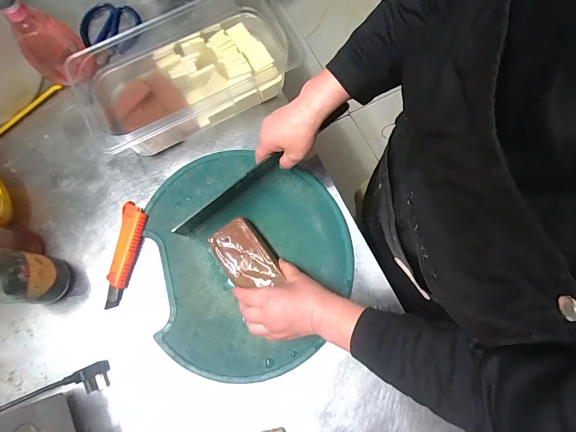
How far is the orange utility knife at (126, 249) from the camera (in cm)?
53.7
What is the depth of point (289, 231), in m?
0.529
